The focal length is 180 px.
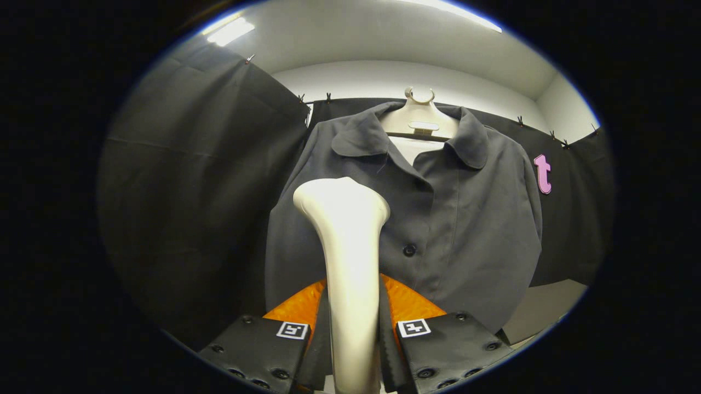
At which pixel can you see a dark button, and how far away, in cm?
[409, 250], 21.1 cm

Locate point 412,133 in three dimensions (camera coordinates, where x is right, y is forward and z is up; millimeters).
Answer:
(94, 272, 137)

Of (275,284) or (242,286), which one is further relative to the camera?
(242,286)

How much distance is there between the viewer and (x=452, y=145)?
20.7cm

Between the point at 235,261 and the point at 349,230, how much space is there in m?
0.732

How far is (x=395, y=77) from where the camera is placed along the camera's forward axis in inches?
53.85

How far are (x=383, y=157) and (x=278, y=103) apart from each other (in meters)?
1.056

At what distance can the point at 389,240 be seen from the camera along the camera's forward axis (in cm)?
22.0

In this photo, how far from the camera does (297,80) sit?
1652 mm

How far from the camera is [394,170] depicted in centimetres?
23.5

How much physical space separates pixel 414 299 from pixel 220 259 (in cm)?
72.3

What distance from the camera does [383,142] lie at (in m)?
0.243

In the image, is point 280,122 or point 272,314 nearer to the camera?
point 272,314

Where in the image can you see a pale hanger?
[419,117]

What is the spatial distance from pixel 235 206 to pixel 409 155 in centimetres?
68.7

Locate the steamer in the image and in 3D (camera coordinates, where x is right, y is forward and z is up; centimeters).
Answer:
[348,262], at (-0.6, 11.3, -4.4)

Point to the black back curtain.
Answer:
(575,219)

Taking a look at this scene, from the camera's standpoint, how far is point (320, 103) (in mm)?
1253

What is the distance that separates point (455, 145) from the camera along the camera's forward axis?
0.679 ft

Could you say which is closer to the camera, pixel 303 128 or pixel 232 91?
pixel 232 91

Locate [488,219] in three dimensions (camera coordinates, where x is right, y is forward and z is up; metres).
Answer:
(0.182, 0.198, -0.024)
